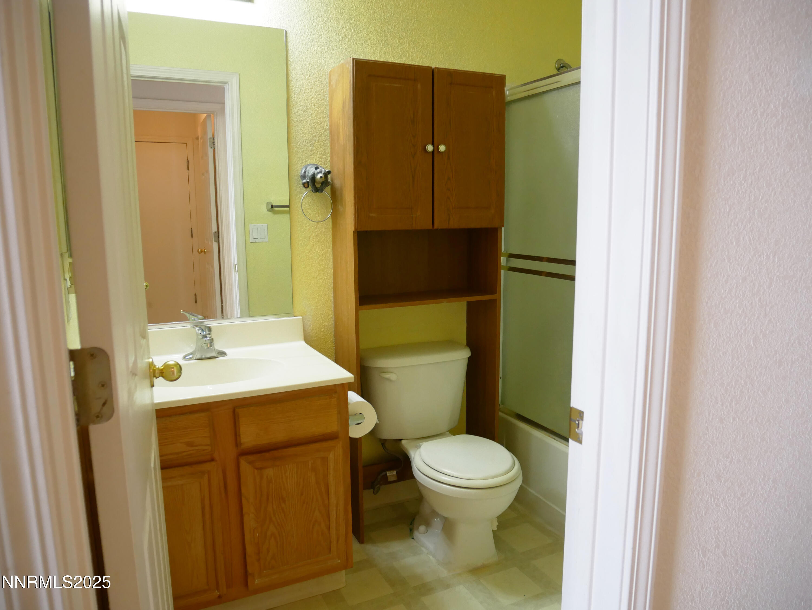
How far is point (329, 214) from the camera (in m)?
2.146
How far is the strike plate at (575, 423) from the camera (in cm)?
95.9
